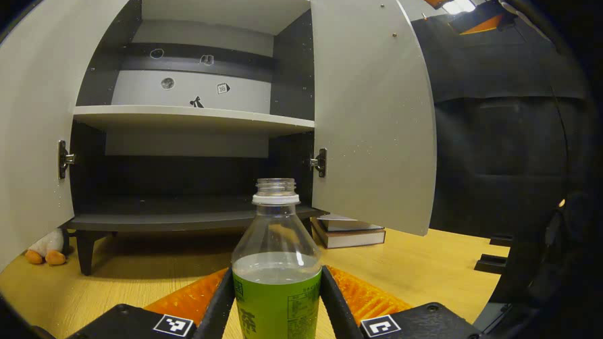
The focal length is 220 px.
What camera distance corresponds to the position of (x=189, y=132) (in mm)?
497

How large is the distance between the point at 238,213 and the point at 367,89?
0.341 m

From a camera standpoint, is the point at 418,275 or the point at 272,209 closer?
the point at 272,209

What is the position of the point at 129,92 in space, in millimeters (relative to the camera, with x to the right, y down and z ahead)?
(-458, -246, 417)

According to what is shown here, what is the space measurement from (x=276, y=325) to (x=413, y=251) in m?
0.472

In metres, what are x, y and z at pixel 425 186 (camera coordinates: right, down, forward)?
(0.163, 0.023, 0.252)

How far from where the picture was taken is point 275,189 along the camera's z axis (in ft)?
0.409

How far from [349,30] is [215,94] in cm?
41.8

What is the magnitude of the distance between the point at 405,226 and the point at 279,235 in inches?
8.98

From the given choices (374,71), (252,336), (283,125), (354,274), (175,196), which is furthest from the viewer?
(175,196)

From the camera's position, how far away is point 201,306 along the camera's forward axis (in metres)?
0.082

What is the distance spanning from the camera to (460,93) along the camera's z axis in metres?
0.839

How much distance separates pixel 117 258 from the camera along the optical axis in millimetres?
311

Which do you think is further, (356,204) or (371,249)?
(371,249)

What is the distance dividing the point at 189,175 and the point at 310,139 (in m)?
0.342

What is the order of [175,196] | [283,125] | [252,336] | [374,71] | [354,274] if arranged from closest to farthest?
[252,336] → [374,71] → [354,274] → [283,125] → [175,196]

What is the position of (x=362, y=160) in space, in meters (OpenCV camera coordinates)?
(0.097, -0.017, 0.341)

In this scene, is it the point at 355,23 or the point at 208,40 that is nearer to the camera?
the point at 355,23

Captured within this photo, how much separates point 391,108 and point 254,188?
0.481m

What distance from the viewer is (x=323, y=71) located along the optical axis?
0.412m

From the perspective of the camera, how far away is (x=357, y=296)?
9.6 centimetres

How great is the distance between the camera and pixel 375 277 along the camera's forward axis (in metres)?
0.348

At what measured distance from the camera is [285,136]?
1.793 ft
